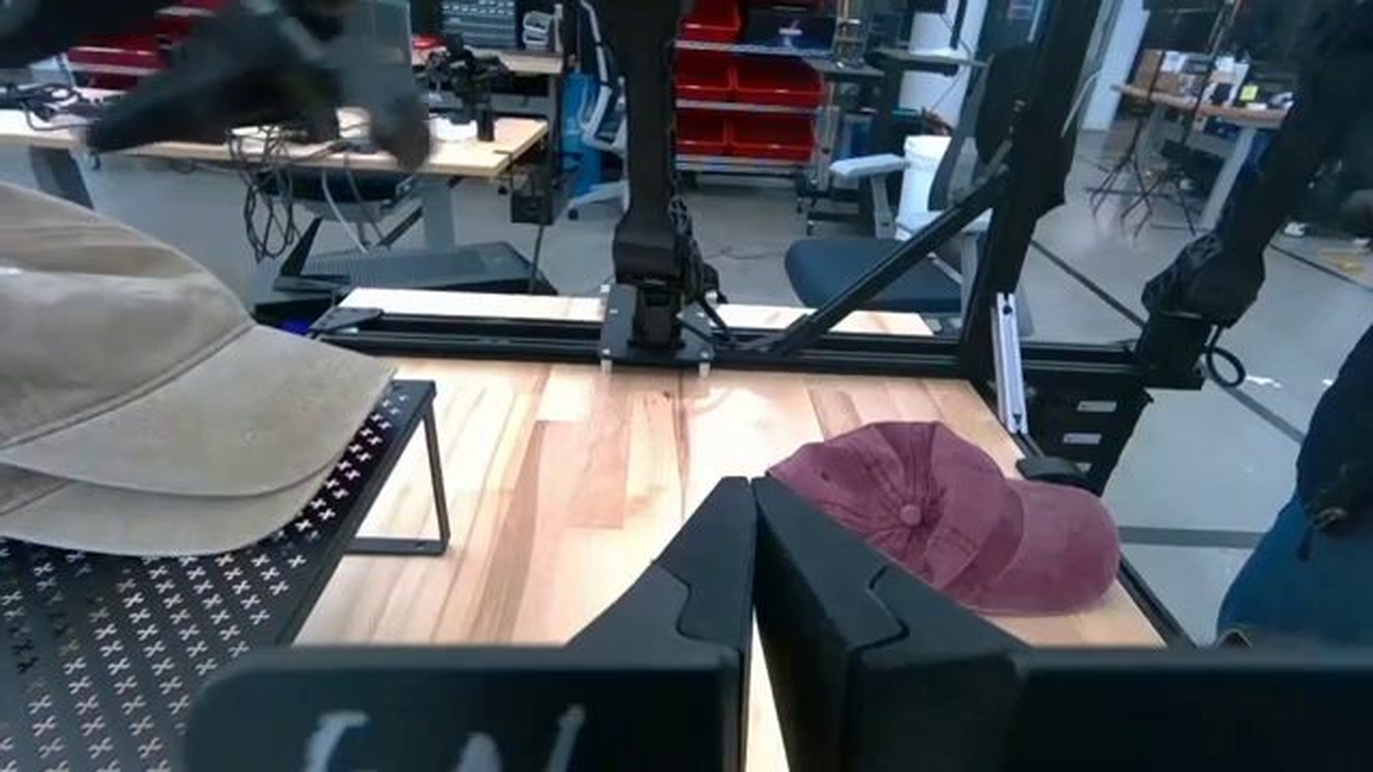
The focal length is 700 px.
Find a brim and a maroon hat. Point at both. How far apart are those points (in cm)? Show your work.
Brim: at (237, 432), depth ≈ 31.3 cm
Maroon hat: at (1009, 543), depth ≈ 49.3 cm
Offset across the image ≈ 44.2 cm
Depth offset = 49.3 − 31.3 = 18.0 cm
Distance = √(offset across the image² + depth offset²) = √(44.2² + 18.0²) = 47.7 cm
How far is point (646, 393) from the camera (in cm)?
72.9
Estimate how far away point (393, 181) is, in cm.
253.4
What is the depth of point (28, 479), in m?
0.294
